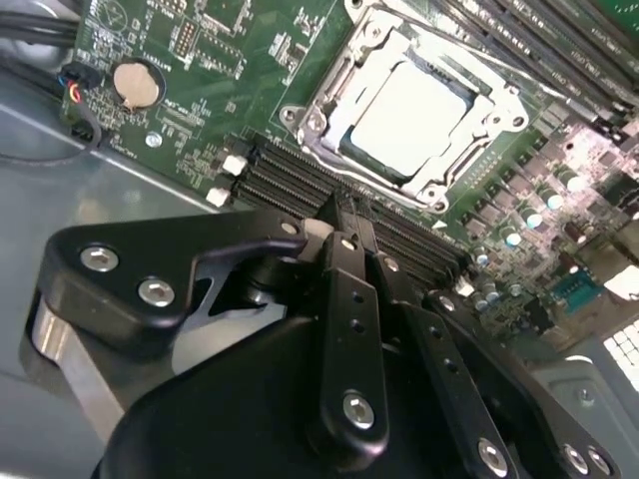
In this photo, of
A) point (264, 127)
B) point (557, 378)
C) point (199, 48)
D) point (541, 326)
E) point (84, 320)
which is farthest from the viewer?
point (541, 326)

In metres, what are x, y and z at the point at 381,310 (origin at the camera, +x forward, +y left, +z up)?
(0.106, -0.017, -0.020)

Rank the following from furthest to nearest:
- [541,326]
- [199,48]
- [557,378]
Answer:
1. [541,326]
2. [557,378]
3. [199,48]

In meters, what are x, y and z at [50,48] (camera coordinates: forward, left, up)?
(0.187, 0.128, 0.091)

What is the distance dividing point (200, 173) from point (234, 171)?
0.031 meters

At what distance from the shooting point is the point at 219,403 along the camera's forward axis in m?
0.060

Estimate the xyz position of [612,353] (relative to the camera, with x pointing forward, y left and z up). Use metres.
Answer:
(0.215, -0.162, -0.064)

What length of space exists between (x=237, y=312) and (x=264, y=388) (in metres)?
0.041

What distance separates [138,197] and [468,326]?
158 millimetres

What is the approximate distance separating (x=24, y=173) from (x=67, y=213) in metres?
0.026

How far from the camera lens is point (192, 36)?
17.0 centimetres

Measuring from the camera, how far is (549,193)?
204 millimetres

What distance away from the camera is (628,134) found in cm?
17.2

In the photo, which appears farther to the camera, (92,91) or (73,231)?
(92,91)

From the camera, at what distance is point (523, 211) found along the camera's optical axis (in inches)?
8.46

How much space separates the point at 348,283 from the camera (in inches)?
3.77

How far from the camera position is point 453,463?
6.3 centimetres

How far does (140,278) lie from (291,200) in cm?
14.7

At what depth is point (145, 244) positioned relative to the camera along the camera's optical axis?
0.258ft

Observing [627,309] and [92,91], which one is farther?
[627,309]

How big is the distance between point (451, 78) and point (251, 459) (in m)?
0.172

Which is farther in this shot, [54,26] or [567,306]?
[567,306]

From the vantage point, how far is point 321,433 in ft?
0.193
